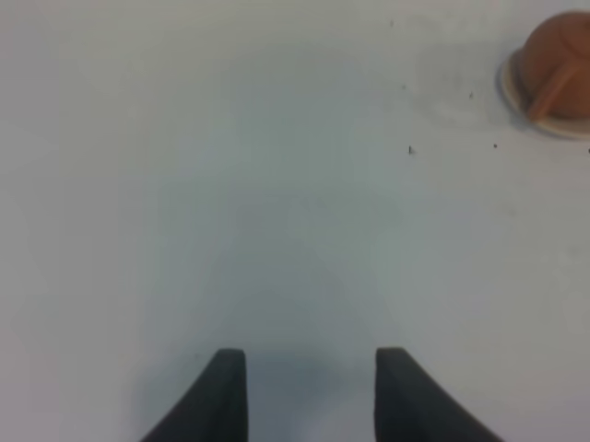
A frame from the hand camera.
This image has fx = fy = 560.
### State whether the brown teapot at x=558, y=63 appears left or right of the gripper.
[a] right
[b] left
a

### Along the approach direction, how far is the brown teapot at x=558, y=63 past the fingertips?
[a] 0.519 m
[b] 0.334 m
b

